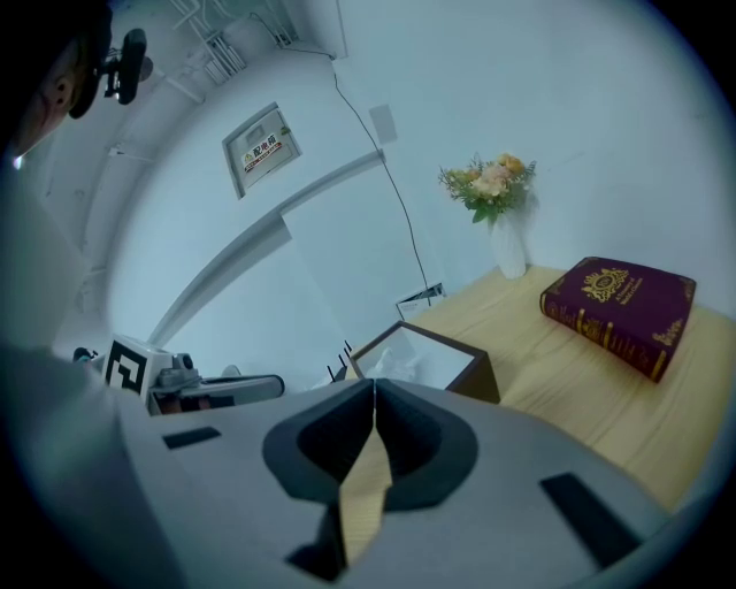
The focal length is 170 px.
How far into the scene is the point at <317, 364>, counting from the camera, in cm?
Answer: 115.6 cm
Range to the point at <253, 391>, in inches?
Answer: 5.0 in
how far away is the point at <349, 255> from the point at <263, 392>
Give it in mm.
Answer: 849 mm
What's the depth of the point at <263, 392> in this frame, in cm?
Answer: 13.4 cm
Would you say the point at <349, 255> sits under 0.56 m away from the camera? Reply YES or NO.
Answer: NO
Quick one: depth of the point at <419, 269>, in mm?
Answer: 940 mm
